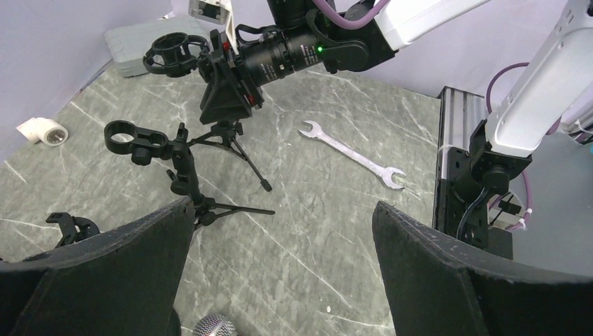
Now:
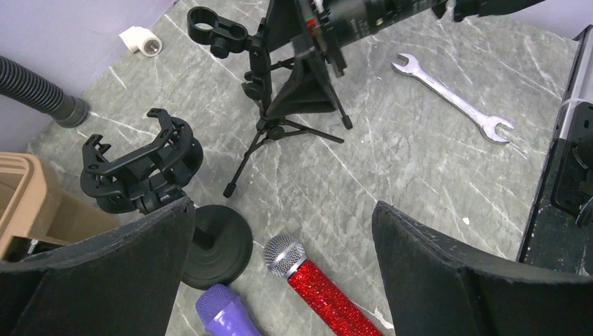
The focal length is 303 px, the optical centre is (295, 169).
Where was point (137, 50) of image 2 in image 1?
[38, 141]
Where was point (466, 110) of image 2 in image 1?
[366, 164]
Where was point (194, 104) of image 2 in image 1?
[108, 190]
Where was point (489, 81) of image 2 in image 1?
[381, 137]
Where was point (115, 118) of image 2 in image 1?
[12, 217]
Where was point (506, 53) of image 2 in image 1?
[390, 112]
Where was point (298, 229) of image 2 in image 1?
[227, 304]
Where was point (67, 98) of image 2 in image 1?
out of view
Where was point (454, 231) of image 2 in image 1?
[372, 276]
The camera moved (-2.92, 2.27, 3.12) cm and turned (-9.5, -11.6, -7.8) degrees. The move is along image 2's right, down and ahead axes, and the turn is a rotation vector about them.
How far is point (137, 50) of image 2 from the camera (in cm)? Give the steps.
In image 1: (38, 141)
Lens distortion: small
Corrected for the turn = (38, 141) rotated by (9.5, 11.6, 7.8) degrees = (131, 68)
Disparity in y = 68 - 50 = 18 px
Pixels from centre = 68 - 169 = -101 px
Depth = (focal length · move down - pixels from centre · move ahead) / disparity = (303 · 2.27 - (-101) · 3.12) / 18 = (687.81 - (-315.12)) / 18 = 1002.93 / 18 = 55.7 cm
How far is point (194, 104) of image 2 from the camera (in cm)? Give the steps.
In image 1: (108, 190)
Lens distortion: small
Corrected for the turn = (108, 190) rotated by (9.5, 11.6, 7.8) degrees = (185, 121)
Disparity in y = 121 - 104 = 17 px
Pixels from centre = 121 - 169 = -48 px
Depth = (focal length · move down - pixels from centre · move ahead) / disparity = (303 · 2.27 - (-48) · 3.12) / 17 = (687.81 - (-149.76)) / 17 = 837.57 / 17 = 49.3 cm
